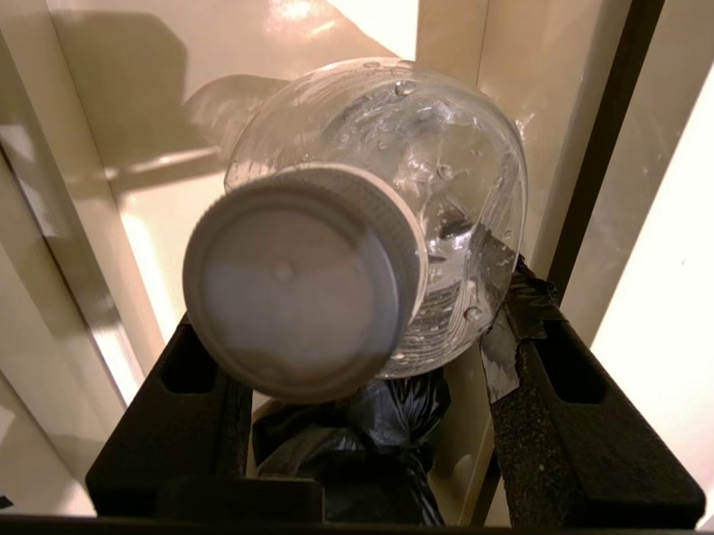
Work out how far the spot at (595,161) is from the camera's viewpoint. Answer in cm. ~16.0 cm
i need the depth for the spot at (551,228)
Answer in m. ~0.185 m
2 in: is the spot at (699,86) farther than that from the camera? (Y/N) Y
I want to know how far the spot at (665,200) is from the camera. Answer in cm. ~14.2 cm
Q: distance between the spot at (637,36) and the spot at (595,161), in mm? ~37 mm
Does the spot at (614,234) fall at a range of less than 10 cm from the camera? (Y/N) N
